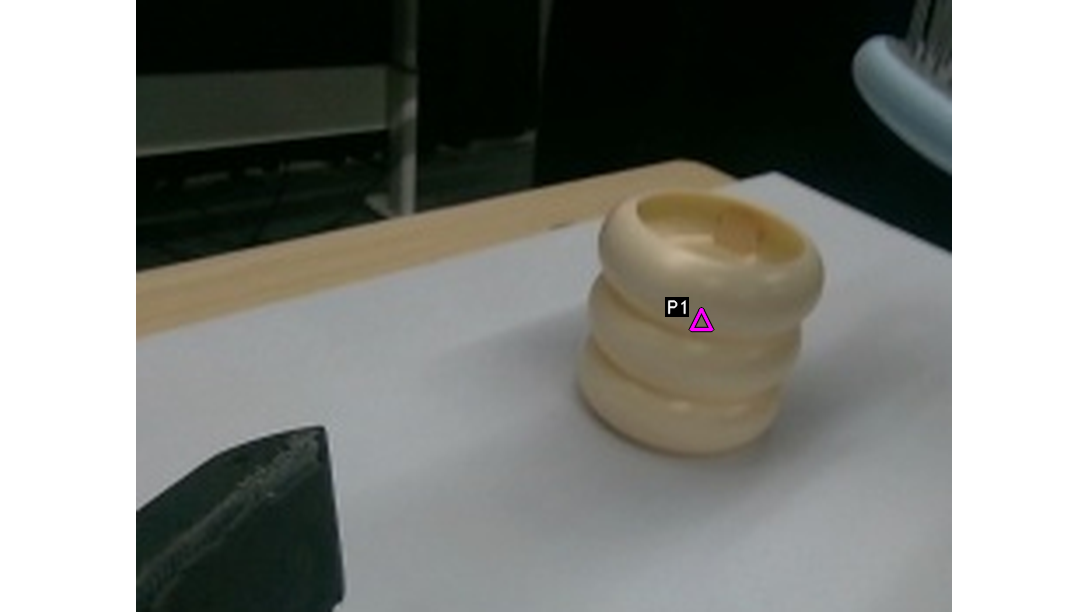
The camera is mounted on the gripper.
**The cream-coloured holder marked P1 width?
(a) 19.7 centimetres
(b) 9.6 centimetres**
(b)

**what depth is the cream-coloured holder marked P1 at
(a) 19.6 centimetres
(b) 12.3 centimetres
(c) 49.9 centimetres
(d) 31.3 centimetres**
(d)

